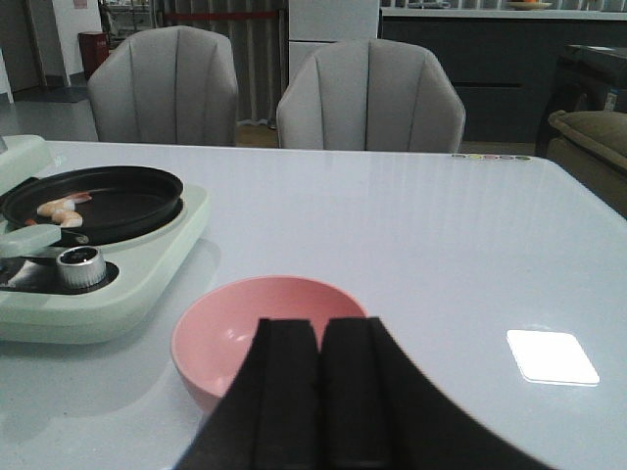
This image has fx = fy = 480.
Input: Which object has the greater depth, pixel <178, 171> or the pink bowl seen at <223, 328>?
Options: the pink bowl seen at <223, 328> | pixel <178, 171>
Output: pixel <178, 171>
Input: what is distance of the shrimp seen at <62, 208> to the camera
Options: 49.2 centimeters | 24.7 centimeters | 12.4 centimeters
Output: 49.2 centimeters
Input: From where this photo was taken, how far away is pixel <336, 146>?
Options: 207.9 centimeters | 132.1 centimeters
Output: 132.1 centimeters
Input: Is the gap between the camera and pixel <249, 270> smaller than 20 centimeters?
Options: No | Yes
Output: No
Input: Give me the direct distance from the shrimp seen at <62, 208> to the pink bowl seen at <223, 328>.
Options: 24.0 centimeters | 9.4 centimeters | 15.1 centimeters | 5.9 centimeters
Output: 24.0 centimeters
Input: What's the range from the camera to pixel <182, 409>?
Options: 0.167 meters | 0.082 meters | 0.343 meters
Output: 0.343 meters
